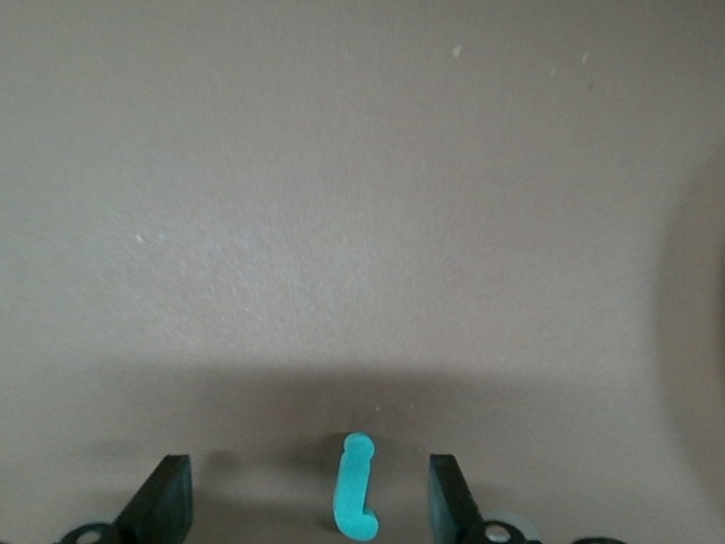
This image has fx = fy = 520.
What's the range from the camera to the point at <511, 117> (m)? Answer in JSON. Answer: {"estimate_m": 0.200}
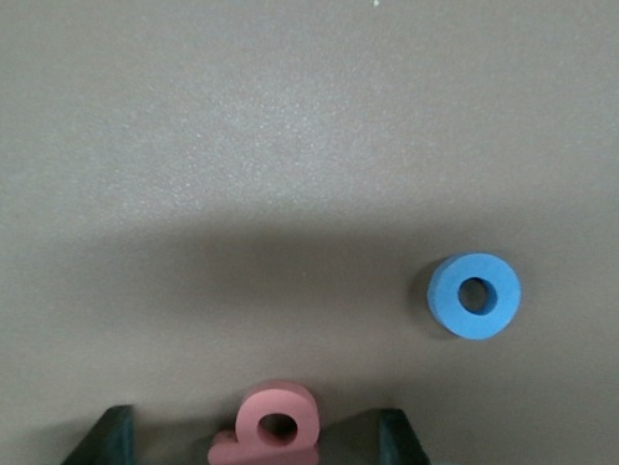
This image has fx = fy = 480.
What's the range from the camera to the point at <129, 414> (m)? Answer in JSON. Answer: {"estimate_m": 0.145}
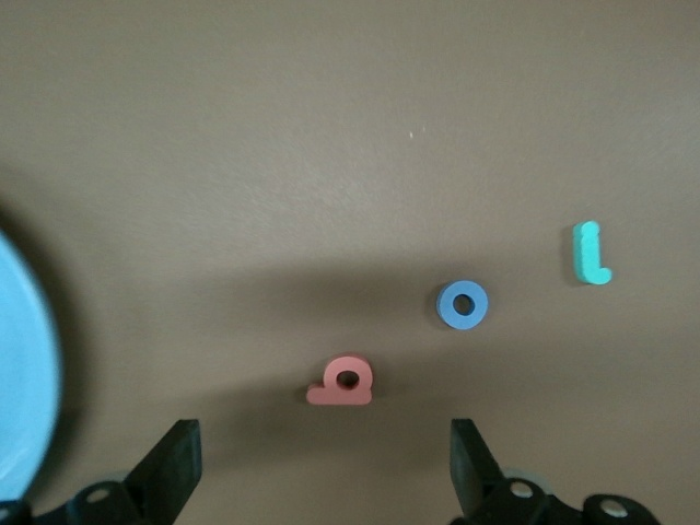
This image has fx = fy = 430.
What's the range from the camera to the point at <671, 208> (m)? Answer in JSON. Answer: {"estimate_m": 0.225}
